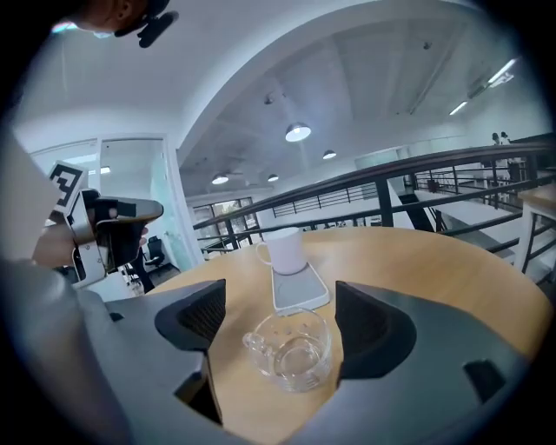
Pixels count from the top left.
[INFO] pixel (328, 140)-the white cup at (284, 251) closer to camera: the white cup at (284, 251)
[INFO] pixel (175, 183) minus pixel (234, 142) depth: -2.34 m
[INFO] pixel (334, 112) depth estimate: 3.25 m
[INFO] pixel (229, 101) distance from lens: 1.03 m
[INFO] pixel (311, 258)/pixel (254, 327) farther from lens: pixel (311, 258)
